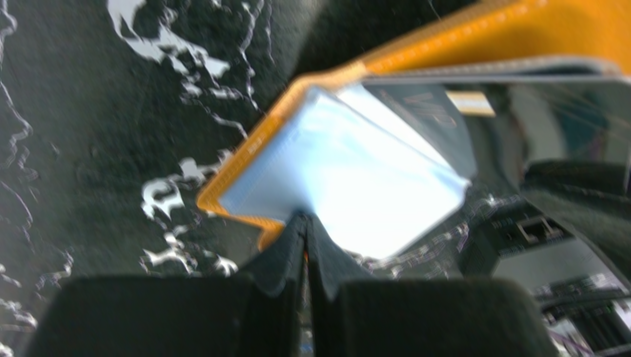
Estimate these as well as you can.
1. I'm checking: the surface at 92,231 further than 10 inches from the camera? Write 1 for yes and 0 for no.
0
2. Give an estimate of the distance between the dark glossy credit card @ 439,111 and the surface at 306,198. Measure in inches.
2.5 inches
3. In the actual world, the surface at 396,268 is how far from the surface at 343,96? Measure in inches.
7.0 inches
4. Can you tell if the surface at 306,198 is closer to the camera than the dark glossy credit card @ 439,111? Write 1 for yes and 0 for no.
0
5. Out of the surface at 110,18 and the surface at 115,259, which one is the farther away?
the surface at 115,259
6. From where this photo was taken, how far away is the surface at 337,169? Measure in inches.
4.9 inches
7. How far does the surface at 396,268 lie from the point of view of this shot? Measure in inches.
9.5 inches
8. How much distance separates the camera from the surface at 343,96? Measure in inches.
4.0 inches
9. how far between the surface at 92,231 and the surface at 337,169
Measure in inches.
4.4 inches
